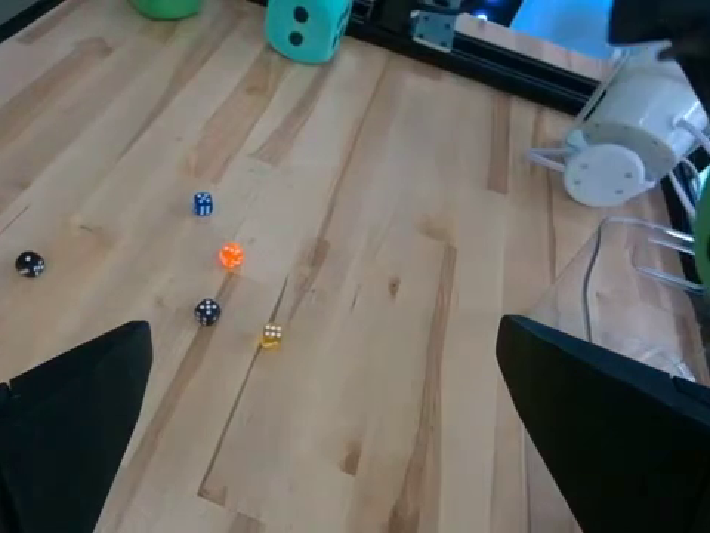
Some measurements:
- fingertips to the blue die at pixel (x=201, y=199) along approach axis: 11.5 inches
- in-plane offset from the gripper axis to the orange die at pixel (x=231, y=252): left by 2.2 inches / down by 2.6 inches
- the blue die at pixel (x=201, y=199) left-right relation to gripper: left
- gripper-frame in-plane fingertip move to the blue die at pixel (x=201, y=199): left by 3.3 inches / down by 1.4 inches
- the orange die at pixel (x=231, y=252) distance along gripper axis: 10.0 inches
